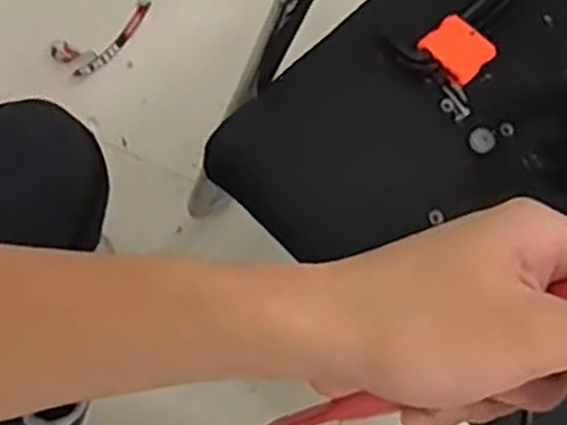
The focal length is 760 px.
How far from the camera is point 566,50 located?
28.23 inches

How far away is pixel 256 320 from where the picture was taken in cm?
24.9

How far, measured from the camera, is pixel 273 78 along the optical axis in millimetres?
670

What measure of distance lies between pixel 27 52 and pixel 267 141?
0.610 m

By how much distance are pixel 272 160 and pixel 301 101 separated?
5.9 cm

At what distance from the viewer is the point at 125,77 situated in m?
1.138

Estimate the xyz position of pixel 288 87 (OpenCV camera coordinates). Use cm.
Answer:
(0.4, -11.2, 67.8)

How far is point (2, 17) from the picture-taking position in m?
1.134

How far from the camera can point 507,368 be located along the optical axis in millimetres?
234

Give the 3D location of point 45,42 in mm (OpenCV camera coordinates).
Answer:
(-361, -259, 1132)

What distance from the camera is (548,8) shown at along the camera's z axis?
28.57 inches

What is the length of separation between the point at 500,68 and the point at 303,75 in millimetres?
182

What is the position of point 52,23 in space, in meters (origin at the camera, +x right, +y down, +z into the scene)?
(-0.353, -0.290, 1.138)

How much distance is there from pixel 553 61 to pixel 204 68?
0.562m

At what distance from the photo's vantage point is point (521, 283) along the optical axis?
24.1cm

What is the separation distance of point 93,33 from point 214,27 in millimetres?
185

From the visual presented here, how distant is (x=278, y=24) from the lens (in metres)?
0.609

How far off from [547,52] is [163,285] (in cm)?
56.2
